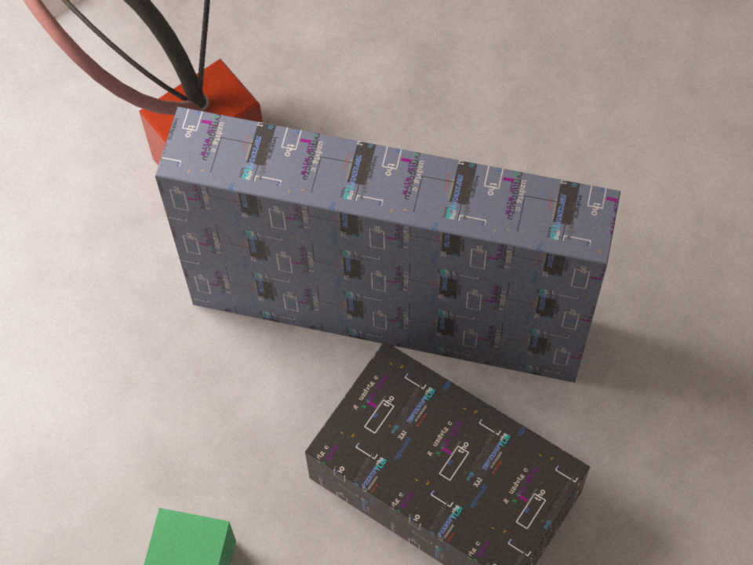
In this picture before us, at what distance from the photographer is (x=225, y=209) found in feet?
3.424

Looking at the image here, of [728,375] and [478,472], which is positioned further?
[728,375]

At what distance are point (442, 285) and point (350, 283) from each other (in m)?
0.071

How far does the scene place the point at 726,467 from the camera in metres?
1.149

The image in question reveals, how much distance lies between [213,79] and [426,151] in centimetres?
18.2

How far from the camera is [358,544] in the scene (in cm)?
112.9

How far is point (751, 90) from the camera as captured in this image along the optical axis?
1283 mm

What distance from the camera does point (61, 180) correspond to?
125.8cm

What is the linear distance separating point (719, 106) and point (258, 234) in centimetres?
42.9

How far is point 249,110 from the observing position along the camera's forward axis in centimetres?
119.3

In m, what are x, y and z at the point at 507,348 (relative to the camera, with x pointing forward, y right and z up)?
(1.148, 0.096, -0.048)

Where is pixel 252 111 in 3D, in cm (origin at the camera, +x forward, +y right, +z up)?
(119.7, -9.4, 13.0)

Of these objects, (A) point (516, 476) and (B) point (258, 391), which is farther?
(B) point (258, 391)

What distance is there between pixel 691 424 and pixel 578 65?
1.047 feet

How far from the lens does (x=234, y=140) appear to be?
3.388ft

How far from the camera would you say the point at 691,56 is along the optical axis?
4.258ft

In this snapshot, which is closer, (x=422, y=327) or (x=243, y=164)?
(x=243, y=164)

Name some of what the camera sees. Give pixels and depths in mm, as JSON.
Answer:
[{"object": "box", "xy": [443, 466], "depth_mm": 1088}]
